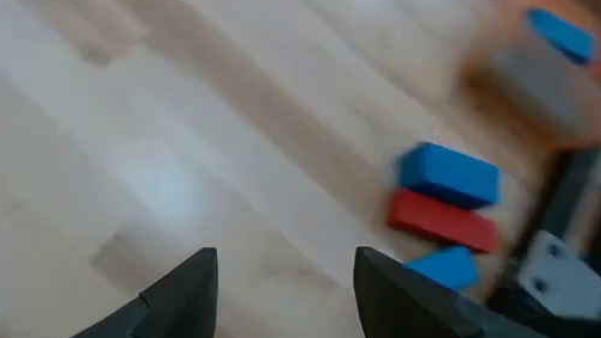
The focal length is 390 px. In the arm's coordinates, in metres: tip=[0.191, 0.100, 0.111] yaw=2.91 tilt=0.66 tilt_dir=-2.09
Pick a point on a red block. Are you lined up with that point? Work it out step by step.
Red block: at (422, 215)
Spot straight below the gripper: (218, 287)
Offset right in the picture ≈ 0.133 m
Offset up in the picture ≈ 0.048 m
Picture right, in the arm's axes = (cos(yaw), sin(yaw)) = (cos(2.91), sin(2.91)) = (-0.973, 0.230)
Picture up, in the arm's axes = (-sin(yaw), cos(yaw)) = (-0.230, -0.973)
Move = offset right · picture right + offset up · picture up = 0.133 · (-0.973, 0.230) + 0.048 · (-0.230, -0.973) = (-0.140, -0.016) m
New position = tip + move = (0.191, 0.100) + (-0.140, -0.016) = (0.051, 0.084) m
Length of the move = √((-0.140)² + (-0.016)²) = 0.141 m
Lined up (within 0.02 m)? 0.141 ≥ 0.02, so no
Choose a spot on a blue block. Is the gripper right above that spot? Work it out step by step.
Blue block: at (446, 174)
Spot straight below the gripper: (218, 287)
Offset right in the picture ≈ 0.143 m
Offset up in the picture ≈ 0.072 m
Picture right, in the arm's axes = (cos(yaw), sin(yaw)) = (cos(2.91), sin(2.91)) = (-0.973, 0.230)
Picture up, in the arm's axes = (-sin(yaw), cos(yaw)) = (-0.230, -0.973)
Move = offset right · picture right + offset up · picture up = 0.143 · (-0.973, 0.230) + 0.072 · (-0.230, -0.973) = (-0.156, -0.037) m
New position = tip + move = (0.191, 0.100) + (-0.156, -0.037) = (0.035, 0.063) m
Length of the move = √((-0.156)² + (-0.037)²) = 0.160 m
Lined up (within 0.02 m)? 0.160 ≥ 0.02, so no
